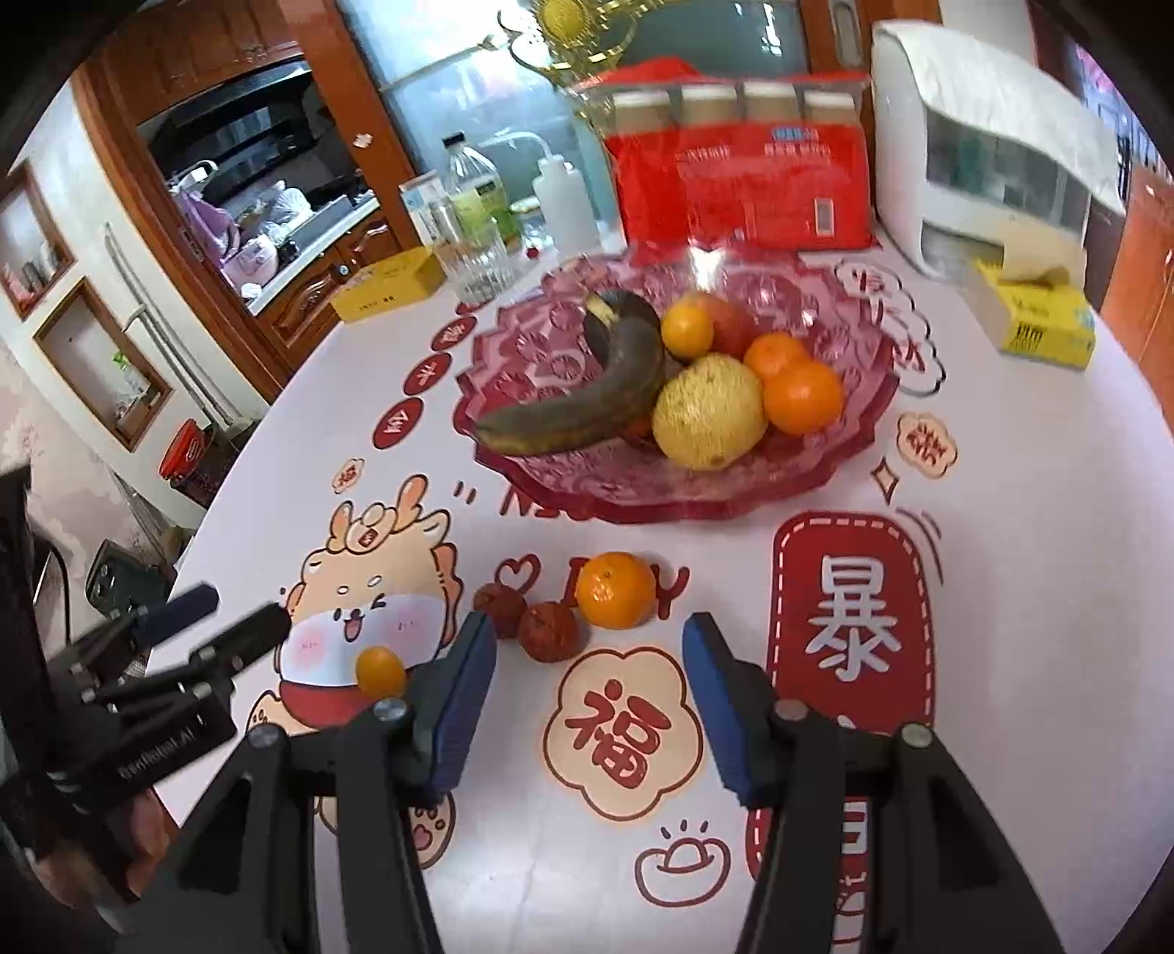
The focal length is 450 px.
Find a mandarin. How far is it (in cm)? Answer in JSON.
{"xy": [615, 591], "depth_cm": 21.4}
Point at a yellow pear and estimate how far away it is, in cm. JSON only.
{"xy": [709, 412], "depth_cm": 22.3}
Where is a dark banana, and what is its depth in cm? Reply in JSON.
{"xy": [588, 412], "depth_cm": 22.2}
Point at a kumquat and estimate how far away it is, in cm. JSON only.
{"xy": [380, 672], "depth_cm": 22.6}
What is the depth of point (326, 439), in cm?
41.6
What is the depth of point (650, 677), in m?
0.216
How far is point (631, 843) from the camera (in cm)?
16.9
